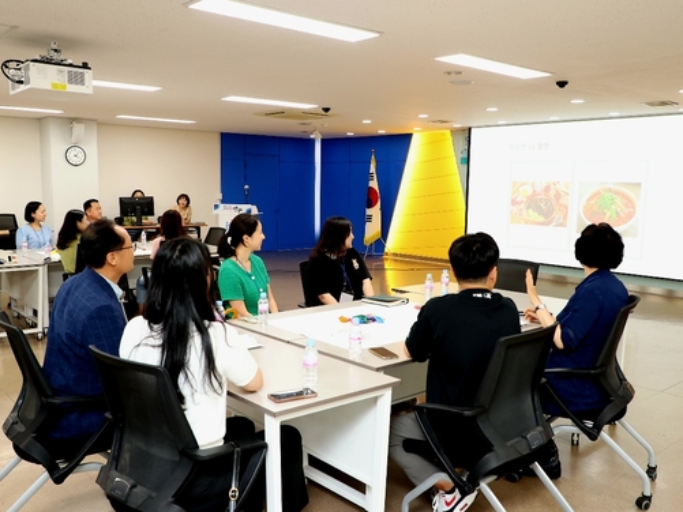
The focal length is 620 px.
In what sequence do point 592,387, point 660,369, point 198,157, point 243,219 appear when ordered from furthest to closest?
1. point 198,157
2. point 660,369
3. point 243,219
4. point 592,387

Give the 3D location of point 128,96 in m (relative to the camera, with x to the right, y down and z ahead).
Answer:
(-2.57, -1.94, 7.57)

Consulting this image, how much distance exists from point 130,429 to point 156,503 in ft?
0.89

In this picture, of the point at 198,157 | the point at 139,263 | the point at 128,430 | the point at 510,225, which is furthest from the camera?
the point at 198,157

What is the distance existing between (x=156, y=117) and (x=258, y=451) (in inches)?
351

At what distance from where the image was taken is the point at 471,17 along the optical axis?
3.86m

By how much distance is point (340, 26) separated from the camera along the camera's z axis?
4.15 m

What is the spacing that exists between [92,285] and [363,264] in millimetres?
2542

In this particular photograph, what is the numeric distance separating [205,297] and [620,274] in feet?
29.1

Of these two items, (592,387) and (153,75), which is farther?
(153,75)

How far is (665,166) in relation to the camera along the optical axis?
8.84 metres

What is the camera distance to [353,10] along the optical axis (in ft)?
12.3

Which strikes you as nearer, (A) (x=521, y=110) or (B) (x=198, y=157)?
(A) (x=521, y=110)

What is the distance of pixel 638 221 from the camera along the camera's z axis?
922 cm

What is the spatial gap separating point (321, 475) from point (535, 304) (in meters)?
1.50

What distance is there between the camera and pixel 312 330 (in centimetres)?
341

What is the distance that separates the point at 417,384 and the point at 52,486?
203cm

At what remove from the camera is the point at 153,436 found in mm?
2047

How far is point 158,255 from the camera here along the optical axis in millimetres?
2068

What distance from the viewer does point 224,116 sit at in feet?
32.3

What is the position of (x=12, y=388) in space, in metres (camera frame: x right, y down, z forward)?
(-2.40, 0.97, 4.57)

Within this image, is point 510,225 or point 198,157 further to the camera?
point 198,157

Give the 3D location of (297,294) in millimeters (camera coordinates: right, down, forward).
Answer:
(-582, 520, 8317)
